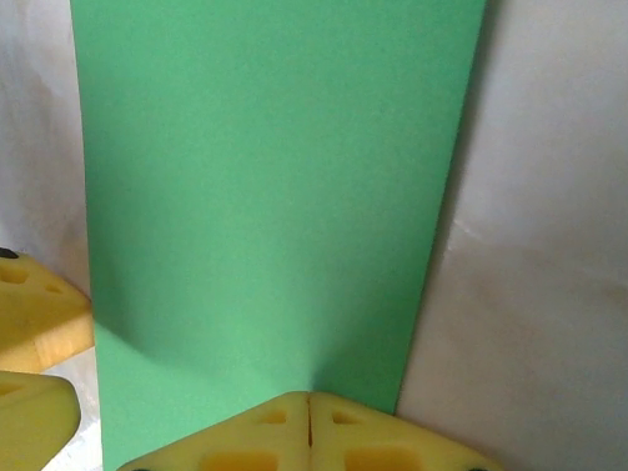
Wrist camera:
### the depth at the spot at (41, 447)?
Approximately 11.0 centimeters.

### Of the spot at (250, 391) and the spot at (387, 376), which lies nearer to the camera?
The spot at (387, 376) is closer to the camera.

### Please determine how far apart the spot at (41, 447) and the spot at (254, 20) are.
About 10.3 centimeters apart.

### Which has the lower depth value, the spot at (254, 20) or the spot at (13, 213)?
I'd say the spot at (254, 20).

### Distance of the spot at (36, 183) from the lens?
Depth: 15.3 centimeters.

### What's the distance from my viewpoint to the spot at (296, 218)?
About 8.2 centimeters.

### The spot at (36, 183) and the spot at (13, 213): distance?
Straight line: 3.3 centimeters.

